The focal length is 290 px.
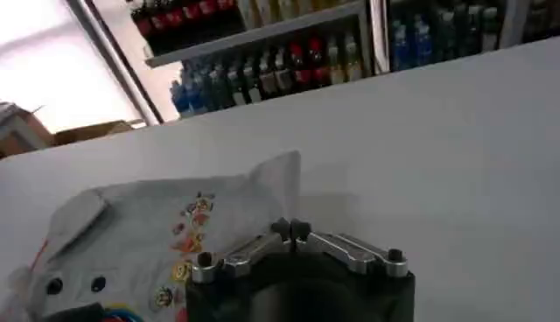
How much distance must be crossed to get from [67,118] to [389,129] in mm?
2744

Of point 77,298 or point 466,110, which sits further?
point 466,110

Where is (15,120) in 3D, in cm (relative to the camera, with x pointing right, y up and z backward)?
(-96.4, 16.5, -103.0)

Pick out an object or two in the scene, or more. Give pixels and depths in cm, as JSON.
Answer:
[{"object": "shirt", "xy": [157, 236], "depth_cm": 28.4}]

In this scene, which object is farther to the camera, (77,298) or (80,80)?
(80,80)

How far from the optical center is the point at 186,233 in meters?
0.279

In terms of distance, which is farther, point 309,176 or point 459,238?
point 309,176

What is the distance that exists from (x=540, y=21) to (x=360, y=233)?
1.268 metres

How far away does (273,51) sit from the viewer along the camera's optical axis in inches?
51.85

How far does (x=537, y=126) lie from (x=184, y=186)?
36.1 cm

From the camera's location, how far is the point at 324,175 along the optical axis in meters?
0.303

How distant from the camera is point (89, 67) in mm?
2018

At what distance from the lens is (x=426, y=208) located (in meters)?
0.238

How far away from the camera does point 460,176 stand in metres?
0.254

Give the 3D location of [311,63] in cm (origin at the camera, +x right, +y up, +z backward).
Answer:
(11.6, 41.8, -117.6)

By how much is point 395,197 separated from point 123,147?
1.442 ft

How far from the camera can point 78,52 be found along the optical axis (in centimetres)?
195.2

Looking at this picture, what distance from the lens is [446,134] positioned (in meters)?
0.298
